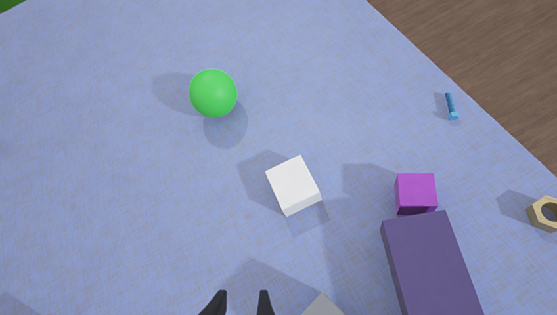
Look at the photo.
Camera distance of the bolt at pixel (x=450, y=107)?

Close to 33.2 cm.

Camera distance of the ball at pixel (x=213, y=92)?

Close to 35.3 cm.

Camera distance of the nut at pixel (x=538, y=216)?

Close to 26.7 cm.

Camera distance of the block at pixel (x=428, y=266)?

Close to 24.8 cm.

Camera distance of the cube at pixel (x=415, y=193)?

Close to 27.9 cm.

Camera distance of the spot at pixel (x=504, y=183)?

Close to 29.6 cm.

